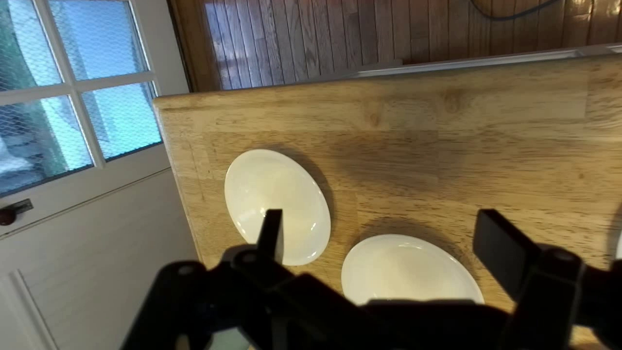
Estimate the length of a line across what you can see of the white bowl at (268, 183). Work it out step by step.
Actual size ≈ 13.3 cm
Opposite edges: (226, 174), (329, 237)
Size in pixels = √((329 - 226)² + (237 - 174)²) = 121 px
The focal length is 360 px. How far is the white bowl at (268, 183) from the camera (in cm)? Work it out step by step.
Distance from the camera = focal length × actual size / size in pixels = 360 × 13.3 / 121 = 39.6 cm
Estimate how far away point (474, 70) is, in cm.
26.7
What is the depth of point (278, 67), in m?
1.442
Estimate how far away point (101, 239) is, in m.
1.340
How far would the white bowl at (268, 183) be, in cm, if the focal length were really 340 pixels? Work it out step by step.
Distance from the camera = focal length × actual size / size in pixels = 340 × 13.3 / 121 = 37.4 cm
